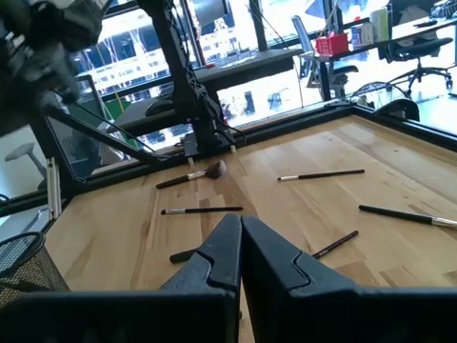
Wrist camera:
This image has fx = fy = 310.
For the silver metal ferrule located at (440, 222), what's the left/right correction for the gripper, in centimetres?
right: 23.9 centimetres
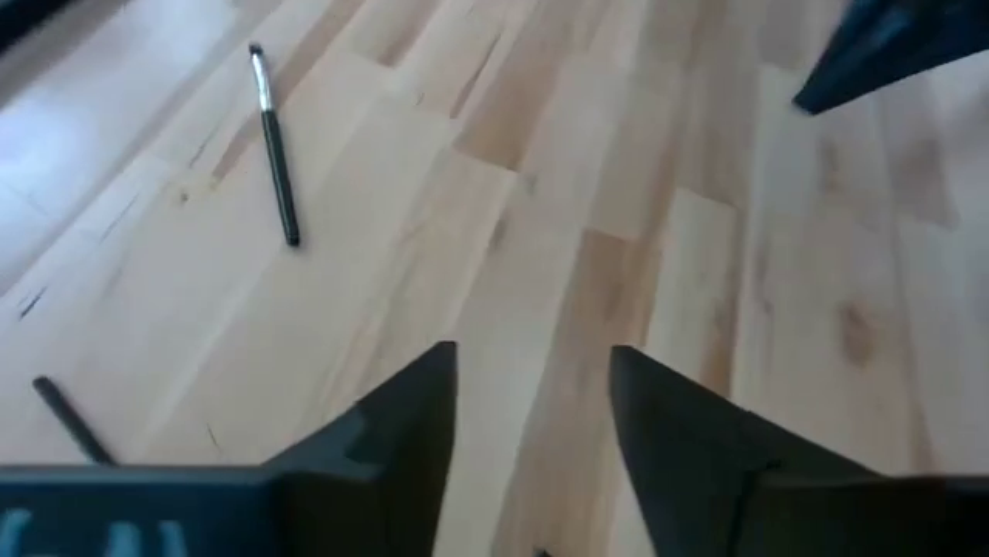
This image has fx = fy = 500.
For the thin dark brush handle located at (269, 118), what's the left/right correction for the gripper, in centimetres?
left: 13.3 centimetres
